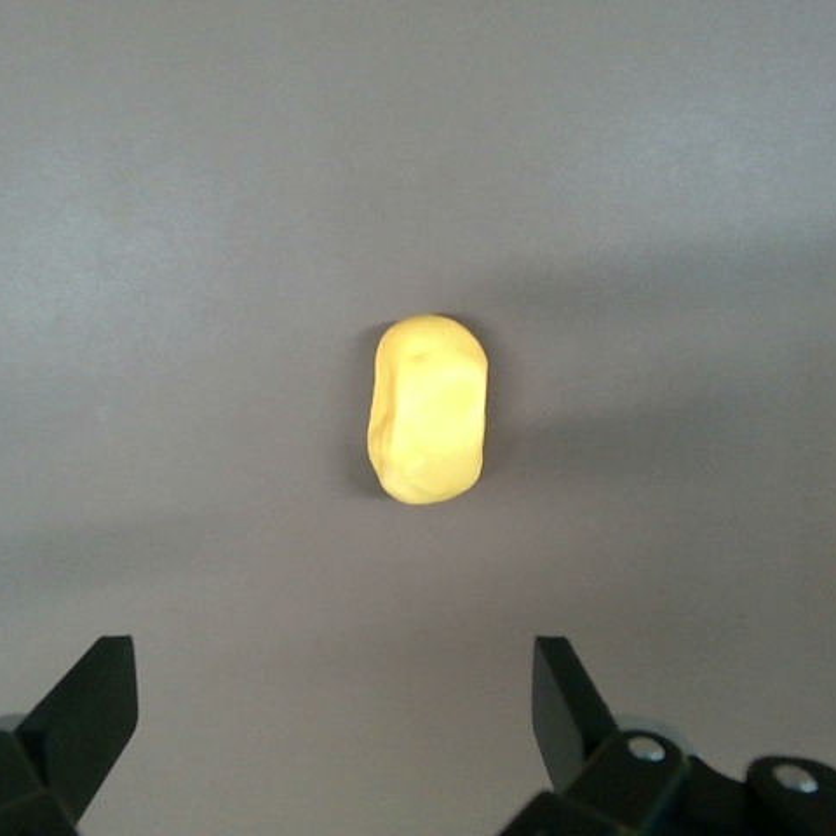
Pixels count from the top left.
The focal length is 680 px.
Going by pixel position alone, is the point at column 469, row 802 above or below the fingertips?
Below.
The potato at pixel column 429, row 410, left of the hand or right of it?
Right.
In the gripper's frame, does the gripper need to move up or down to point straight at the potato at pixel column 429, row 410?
Up.
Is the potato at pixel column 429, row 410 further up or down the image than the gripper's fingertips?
Up.
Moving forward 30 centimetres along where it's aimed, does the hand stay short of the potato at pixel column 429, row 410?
No.
